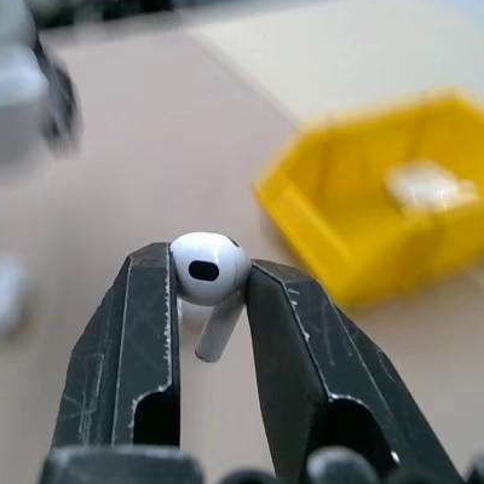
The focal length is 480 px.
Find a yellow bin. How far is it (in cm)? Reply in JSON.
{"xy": [380, 249], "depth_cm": 26.5}
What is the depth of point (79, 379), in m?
0.060
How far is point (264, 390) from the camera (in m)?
0.079
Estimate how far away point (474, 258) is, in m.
0.321
